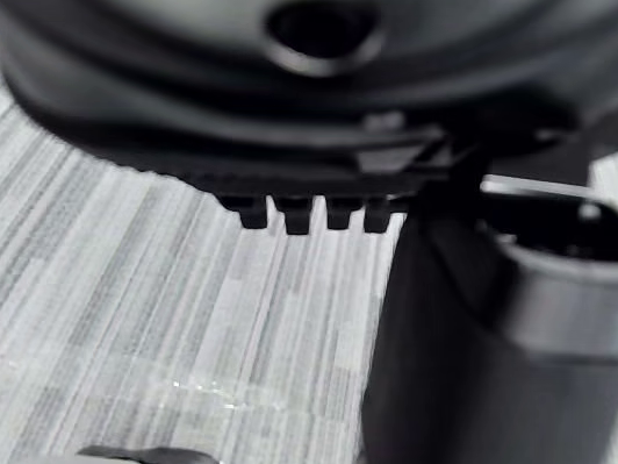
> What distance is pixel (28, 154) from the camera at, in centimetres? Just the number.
59.1
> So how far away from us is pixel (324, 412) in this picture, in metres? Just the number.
0.530
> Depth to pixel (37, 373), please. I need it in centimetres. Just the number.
46.9
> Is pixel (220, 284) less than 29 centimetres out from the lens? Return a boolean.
False
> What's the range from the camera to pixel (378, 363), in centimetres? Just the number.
6.5
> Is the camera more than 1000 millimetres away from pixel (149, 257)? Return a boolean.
False
